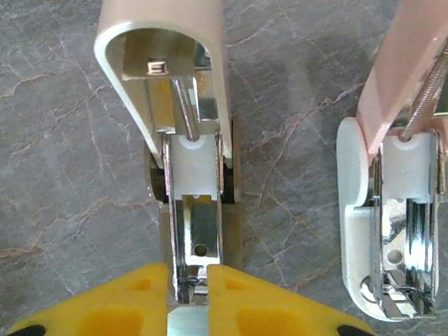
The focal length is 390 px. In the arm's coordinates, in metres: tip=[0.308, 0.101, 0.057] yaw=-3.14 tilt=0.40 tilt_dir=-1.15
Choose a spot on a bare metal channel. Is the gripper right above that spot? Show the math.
Bare metal channel: at (197, 234)
Spot straight below the gripper: (205, 245)
Offset right in the image ≈ -0.002 m
Offset up in the image ≈ 0.004 m
Image right, in the arm's axes = (cos(yaw), sin(yaw)) = (cos(-3.14), sin(-3.14)) = (-1.000, -0.002)
Image up, in the arm's axes = (-sin(yaw), cos(yaw)) = (0.002, -1.000)
Move = offset right × image right + offset up × image up = -0.002 × (-1.000, -0.002) + 0.004 × (0.002, -1.000) = (0.002, -0.004) m
New position = tip + move = (0.308, 0.101) + (0.002, -0.004) = (0.310, 0.097) m
Distance to move = √(0.002² + (-0.004)²) = 0.004 m
Lined up (within 0.02 m)? 0.004 < 0.02, so yes
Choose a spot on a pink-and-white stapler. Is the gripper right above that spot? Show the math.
Pink-and-white stapler: at (405, 191)
Spot straight below the gripper: (205, 245)
Offset right in the image ≈ 0.056 m
Offset up in the image ≈ 0.019 m
Image right, in the arm's axes = (cos(yaw), sin(yaw)) = (cos(-3.14), sin(-3.14)) = (-1.000, -0.002)
Image up, in the arm's axes = (-sin(yaw), cos(yaw)) = (0.002, -1.000)
Move = offset right × image right + offset up × image up = 0.056 × (-1.000, -0.002) + 0.019 × (0.002, -1.000) = (-0.056, -0.019) m
New position = tip + move = (0.308, 0.101) + (-0.056, -0.019) = (0.252, 0.082) m
Distance to move = √((-0.056)² + (-0.019)²) = 0.059 m
Lined up (within 0.02 m)? 0.059 ≥ 0.02, so no
